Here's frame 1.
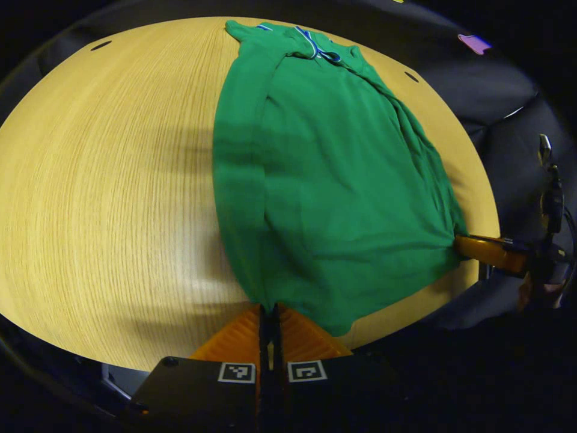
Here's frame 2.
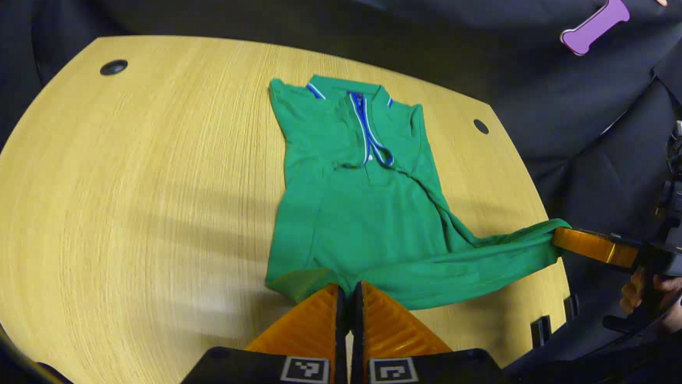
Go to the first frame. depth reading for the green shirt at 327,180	18.6 cm
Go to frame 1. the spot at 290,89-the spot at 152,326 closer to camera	the spot at 152,326
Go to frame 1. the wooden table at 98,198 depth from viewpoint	10.2 cm
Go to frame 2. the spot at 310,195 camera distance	26.8 cm
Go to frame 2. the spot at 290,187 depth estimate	26.6 cm
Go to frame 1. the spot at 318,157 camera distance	18.8 cm
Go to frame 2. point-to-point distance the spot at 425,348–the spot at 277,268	17.4 cm
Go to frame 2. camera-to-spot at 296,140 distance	29.3 cm
